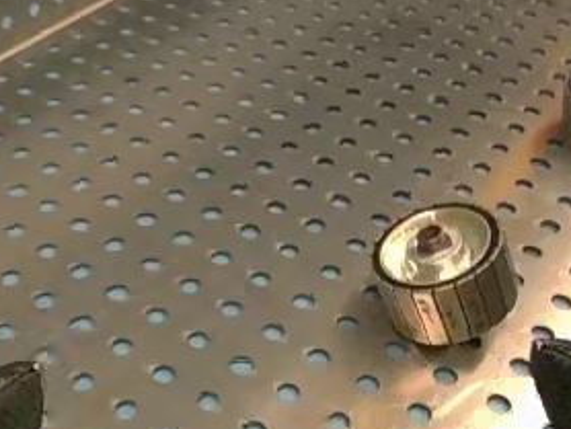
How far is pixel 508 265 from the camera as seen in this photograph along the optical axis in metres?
0.234

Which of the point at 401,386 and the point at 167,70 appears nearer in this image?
the point at 401,386

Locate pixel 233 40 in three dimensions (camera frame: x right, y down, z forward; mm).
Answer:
(-24, -78, 366)

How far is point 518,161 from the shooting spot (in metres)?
0.306

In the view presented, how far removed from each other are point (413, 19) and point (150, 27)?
12.2 centimetres

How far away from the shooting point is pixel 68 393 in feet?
0.694

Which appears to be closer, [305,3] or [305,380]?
[305,380]

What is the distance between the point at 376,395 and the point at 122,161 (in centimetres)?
13.2

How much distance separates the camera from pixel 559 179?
0.977 feet

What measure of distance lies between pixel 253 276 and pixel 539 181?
11.3 cm

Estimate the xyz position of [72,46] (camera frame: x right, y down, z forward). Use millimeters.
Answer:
(-95, -74, 356)

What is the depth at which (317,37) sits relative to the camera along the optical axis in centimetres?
37.2

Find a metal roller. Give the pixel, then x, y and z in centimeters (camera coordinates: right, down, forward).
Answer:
(446,271), at (4.5, 1.7, 23.5)

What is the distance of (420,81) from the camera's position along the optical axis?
346 mm

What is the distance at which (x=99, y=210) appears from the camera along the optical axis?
27.2 centimetres

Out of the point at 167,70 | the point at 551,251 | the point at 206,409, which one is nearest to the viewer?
the point at 206,409

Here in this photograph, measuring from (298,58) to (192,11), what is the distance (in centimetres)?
6.4

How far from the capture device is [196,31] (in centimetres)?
37.0
